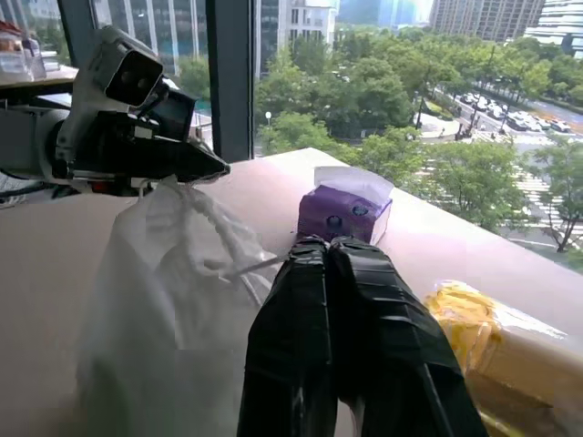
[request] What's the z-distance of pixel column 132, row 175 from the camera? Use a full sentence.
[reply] Along the camera's viewing axis, pixel column 132, row 175 is 28.4 cm out.
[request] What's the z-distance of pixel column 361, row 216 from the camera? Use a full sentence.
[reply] Along the camera's viewing axis, pixel column 361, row 216 is 54.3 cm out.
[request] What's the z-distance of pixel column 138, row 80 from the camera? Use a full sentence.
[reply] Along the camera's viewing axis, pixel column 138, row 80 is 26.0 cm out.
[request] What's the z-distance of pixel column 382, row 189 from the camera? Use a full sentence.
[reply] Along the camera's viewing axis, pixel column 382, row 189 is 56.3 cm out.
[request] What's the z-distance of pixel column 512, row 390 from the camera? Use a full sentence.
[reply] Along the camera's viewing axis, pixel column 512, row 390 is 32.2 cm out.
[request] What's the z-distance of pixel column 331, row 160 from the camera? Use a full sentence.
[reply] Along the camera's viewing axis, pixel column 331, row 160 is 87.8 cm out.
